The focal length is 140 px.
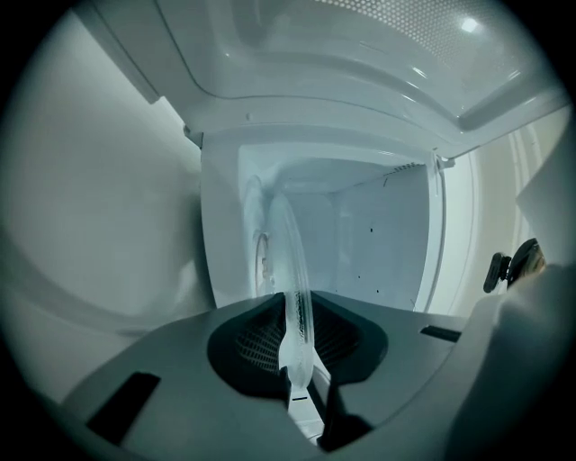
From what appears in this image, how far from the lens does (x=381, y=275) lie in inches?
7.05

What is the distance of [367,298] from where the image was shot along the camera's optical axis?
0.210 meters

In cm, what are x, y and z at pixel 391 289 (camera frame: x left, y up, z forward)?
(-14.2, -8.5, 15.5)

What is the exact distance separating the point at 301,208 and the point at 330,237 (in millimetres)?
104

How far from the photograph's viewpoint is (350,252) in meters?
0.267

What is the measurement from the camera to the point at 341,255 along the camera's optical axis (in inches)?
11.90

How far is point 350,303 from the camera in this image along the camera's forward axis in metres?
0.073

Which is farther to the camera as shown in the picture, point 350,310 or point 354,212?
point 354,212

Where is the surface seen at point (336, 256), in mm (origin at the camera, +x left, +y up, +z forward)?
(-117, -69, 325)

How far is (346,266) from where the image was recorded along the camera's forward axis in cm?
28.0

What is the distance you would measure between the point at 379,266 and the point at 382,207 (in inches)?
3.58

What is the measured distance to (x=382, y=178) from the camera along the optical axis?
0.165 meters

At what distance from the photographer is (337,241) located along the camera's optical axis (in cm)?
32.1

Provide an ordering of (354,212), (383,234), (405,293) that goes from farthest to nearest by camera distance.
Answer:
1. (354,212)
2. (383,234)
3. (405,293)

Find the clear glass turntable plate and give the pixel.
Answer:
(290,252)

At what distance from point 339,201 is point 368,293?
206 millimetres

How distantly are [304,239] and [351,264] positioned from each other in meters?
0.125

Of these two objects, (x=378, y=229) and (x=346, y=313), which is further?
(x=378, y=229)
